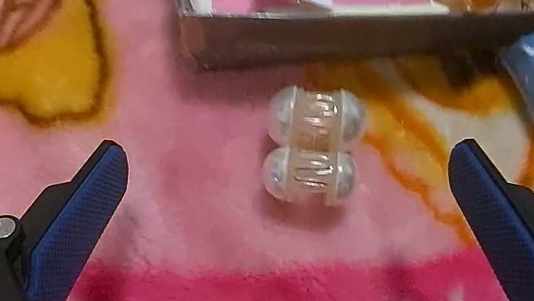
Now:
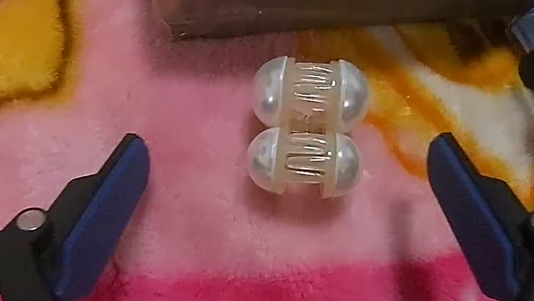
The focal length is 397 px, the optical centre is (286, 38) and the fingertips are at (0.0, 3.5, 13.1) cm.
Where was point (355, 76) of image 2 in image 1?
[354, 103]
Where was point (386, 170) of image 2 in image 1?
[383, 184]
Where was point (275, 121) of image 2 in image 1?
[286, 141]
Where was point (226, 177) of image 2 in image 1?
[243, 188]
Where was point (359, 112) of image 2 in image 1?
[357, 134]
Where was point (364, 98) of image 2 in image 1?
[362, 121]
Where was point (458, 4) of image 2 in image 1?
[451, 38]
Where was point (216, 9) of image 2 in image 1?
[237, 46]
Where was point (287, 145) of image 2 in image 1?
[296, 161]
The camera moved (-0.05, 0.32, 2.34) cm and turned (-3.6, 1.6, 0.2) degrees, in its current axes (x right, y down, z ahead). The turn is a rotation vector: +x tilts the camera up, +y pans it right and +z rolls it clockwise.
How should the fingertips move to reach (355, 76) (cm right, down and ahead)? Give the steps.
In image 1: (354, 103)
Lens distortion: small
Corrected for the turn = (354, 103) rotated by (3.6, -1.6, -0.2) degrees = (342, 77)
Parallax in x = 342 − 355 = -13 px
Pixels from centre = 342 − 286 = 56 px
Depth = (focal length × move right − pixels from centre × move ahead) ÷ parallax = (397 × (-0.05) − 56 × 2.34) ÷ (-13) = (-19.85 − 131.04) ÷ (-13) = -150.89 ÷ (-13) = 11.6 cm
Right of the camera = (x − centre x) × depth ÷ focal length = (355 − 286) × 11.6 ÷ 397 = 2.0 cm
Down from the camera = (y − centre y) × depth ÷ focal length = (76 − 38) × 11.6 ÷ 397 = 1.1 cm
Offset = (right, down, depth) − fingertips = (2.0, 1.1, 11.6) − (0.0, 3.5, 13.1) = (2.0, -2.4, -1.5) cm
Would closing now pinch that exact spot? no
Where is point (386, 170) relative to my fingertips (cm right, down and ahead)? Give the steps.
In image 1: (383, 184)
Lens distortion: noticeable, but triangulation still works here
Corrected for the turn = (383, 184) rotated by (3.6, -1.6, -0.2) degrees = (370, 155)
Parallax in x = 370 − 386 = -16 px
Pixels from centre = 370 − 286 = 84 px
Depth = (focal length × move right − pixels from centre × move ahead) ÷ parallax = (397 × (-0.05) − 84 × 2.34) ÷ (-16) = (-19.85 − 196.56) ÷ (-16) = -216.41 ÷ (-16) = 13.5 cm
Right of the camera ≈ 3.7 cm
Down from the camera ≈ 4.8 cm
Offset = (right, down, depth) − fingertips = (3.7, 4.8, 13.5) − (0.0, 3.5, 13.1) = (3.7, 1.3, 0.4) cm
Would closing now pinch that exact spot? maybe
